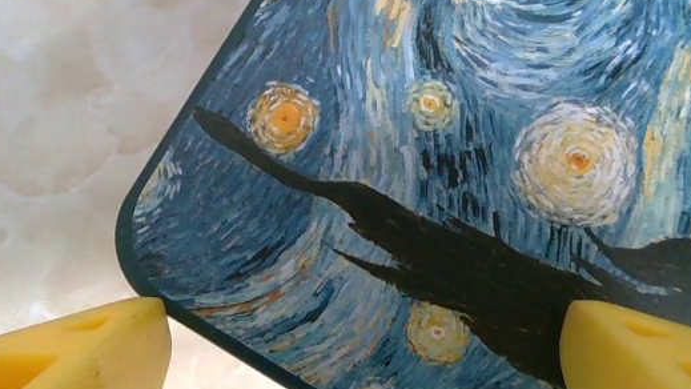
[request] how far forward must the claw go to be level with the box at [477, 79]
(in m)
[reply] Roughly 0.032 m.
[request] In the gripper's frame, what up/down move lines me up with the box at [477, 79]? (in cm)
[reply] Up: 3.5 cm.
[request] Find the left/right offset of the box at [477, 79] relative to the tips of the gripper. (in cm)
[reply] Right: 2.3 cm.
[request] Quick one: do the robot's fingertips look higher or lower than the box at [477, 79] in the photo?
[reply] Lower.
